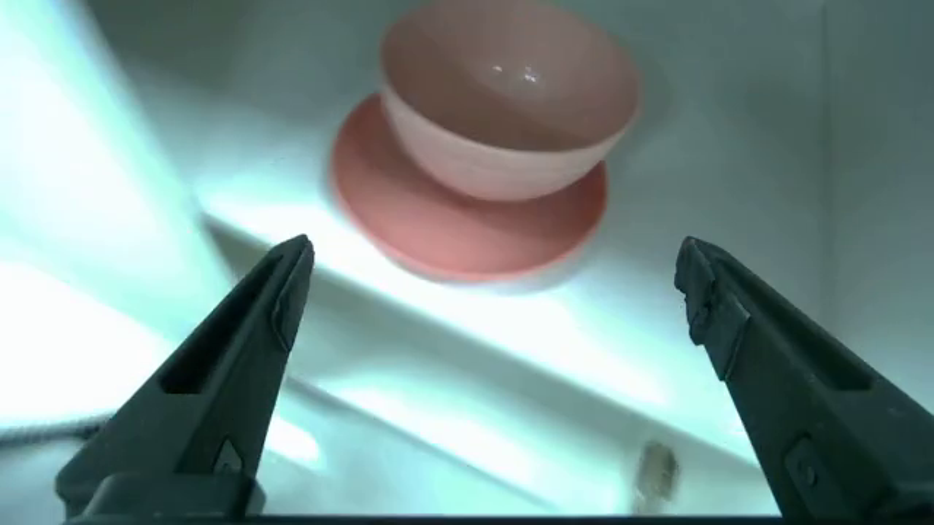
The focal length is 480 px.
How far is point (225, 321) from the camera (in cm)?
8.9
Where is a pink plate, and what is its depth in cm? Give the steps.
Position in the image: (464, 239)
Edges: (333, 165), (584, 239)
Size in the image = √((584 − 333)² + (239 − 165)²) = 262 px
Physical size ≈ 14.0 cm
Depth = focal length × physical size ÷ size in the image = 480 × 14.0 ÷ 262 = 25.6 cm
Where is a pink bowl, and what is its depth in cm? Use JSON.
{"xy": [511, 86], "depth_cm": 29.0}
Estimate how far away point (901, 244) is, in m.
0.247
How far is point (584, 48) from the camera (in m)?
0.267
